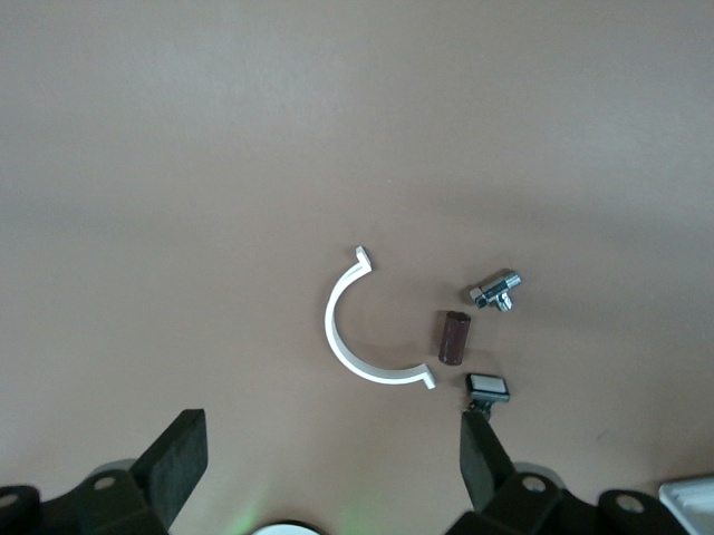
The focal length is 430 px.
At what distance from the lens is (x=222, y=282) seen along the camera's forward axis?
1.769 feet

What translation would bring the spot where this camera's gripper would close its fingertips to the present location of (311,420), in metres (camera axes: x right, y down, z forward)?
(-0.057, 0.142, 0.428)

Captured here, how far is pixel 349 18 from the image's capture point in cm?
44.3

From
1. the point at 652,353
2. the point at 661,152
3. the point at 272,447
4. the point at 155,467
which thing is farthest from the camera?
the point at 272,447

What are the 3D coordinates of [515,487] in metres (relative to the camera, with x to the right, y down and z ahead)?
(0.038, 0.053, 0.105)

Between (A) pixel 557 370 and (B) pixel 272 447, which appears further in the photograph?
(B) pixel 272 447

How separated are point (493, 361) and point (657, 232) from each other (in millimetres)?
240

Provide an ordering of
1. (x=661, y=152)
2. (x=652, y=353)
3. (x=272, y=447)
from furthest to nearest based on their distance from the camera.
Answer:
1. (x=272, y=447)
2. (x=652, y=353)
3. (x=661, y=152)

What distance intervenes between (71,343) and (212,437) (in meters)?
0.229

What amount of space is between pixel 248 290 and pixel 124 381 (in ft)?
0.761

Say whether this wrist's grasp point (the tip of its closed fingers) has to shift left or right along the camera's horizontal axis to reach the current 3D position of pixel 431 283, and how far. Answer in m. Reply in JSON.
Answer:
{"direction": "right", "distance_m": 0.096}

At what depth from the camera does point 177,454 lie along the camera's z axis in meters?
0.128

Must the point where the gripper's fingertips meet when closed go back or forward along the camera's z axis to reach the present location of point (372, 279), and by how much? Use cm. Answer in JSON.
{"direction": "forward", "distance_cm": 36.2}

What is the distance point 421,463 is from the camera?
1.976 feet

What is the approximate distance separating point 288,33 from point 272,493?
0.608 meters

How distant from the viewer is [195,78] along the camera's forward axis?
0.469 meters

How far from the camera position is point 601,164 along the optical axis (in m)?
0.471

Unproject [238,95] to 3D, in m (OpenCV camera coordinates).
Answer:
(-0.134, -0.194, 0.472)

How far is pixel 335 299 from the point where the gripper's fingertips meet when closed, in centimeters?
35.4

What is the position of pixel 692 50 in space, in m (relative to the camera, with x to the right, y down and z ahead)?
(0.335, -0.224, 0.434)

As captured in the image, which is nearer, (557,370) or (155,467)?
(155,467)

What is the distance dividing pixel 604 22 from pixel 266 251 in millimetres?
434

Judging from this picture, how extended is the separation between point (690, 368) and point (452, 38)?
49.0 centimetres

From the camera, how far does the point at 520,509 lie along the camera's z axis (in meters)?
0.095

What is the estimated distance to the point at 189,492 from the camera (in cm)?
13.8

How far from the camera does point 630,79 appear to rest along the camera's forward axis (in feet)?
1.457

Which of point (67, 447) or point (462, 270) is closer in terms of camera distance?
point (462, 270)
